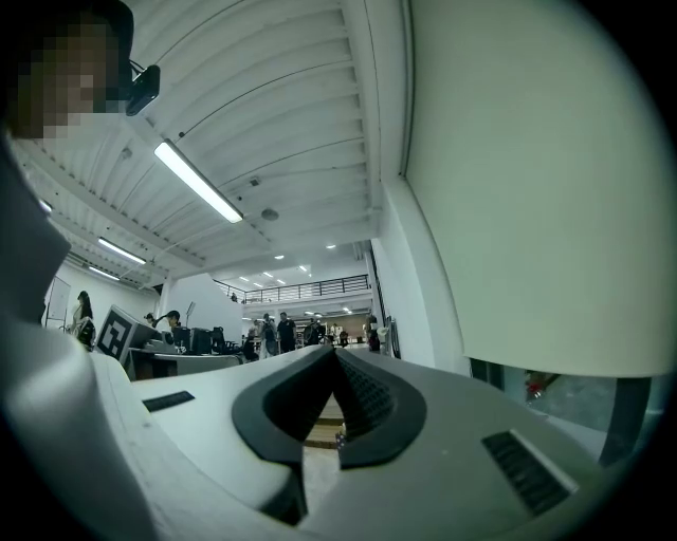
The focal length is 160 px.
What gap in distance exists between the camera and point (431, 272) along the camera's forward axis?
96.5cm

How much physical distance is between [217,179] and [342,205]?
150.8cm

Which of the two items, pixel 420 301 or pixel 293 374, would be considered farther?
pixel 420 301

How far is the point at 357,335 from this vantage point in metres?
3.986

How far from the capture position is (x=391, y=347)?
2.102 meters

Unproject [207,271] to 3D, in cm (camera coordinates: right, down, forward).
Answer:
(-269.4, 4.5, 285.4)

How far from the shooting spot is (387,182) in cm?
130.7

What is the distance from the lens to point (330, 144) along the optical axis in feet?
4.020

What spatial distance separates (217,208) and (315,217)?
4.096 feet

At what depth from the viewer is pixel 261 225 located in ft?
7.197

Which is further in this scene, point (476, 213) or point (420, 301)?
point (420, 301)

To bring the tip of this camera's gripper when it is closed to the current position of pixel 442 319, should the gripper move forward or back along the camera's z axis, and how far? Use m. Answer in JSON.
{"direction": "forward", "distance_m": 0.744}

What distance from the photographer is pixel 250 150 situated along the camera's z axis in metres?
1.145

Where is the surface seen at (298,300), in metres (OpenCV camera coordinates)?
(-1.019, 0.891, 4.355)

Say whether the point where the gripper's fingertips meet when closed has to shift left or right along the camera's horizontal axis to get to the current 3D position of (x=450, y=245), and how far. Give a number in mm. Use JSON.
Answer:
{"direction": "right", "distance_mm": 705}

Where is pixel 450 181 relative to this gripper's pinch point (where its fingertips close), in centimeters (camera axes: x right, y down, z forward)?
(61.5, -51.8, 56.7)

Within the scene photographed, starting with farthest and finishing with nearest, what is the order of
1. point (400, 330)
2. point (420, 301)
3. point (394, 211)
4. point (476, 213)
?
point (400, 330)
point (394, 211)
point (420, 301)
point (476, 213)

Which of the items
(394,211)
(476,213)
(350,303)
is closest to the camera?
(476,213)

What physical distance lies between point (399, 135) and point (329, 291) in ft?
12.362

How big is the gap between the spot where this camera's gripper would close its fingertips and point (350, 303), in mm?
4169

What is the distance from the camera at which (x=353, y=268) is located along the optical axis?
4.170 metres

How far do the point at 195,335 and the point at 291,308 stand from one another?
2.686m

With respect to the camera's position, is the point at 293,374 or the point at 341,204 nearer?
the point at 293,374

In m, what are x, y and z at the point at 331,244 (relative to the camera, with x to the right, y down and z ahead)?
(-0.055, -0.371, 2.409)

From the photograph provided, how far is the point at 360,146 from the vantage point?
4.157 feet

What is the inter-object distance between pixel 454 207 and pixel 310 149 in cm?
127.8

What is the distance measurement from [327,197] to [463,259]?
1.609 meters
